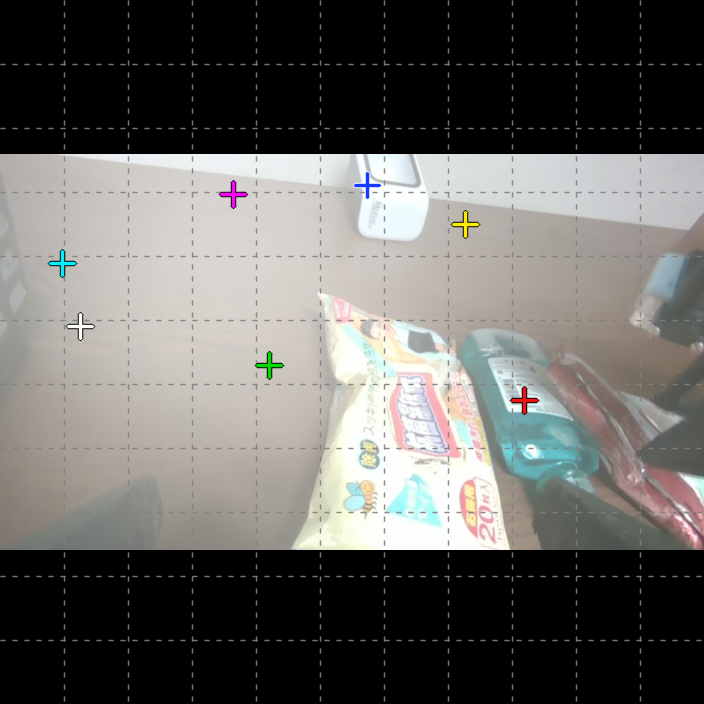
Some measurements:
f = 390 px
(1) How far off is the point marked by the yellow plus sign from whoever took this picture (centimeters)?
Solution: 60.0
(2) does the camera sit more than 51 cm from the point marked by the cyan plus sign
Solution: No
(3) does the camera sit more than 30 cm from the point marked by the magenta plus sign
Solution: Yes
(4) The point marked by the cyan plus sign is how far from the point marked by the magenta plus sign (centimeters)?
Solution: 23.0
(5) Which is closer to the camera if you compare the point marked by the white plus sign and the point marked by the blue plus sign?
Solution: point marked by the white plus sign
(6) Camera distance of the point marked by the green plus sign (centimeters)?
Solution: 30.4
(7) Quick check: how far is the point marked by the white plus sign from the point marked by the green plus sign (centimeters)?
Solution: 14.4
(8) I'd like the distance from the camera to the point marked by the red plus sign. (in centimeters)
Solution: 28.5
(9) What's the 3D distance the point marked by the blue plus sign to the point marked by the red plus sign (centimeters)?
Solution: 30.3
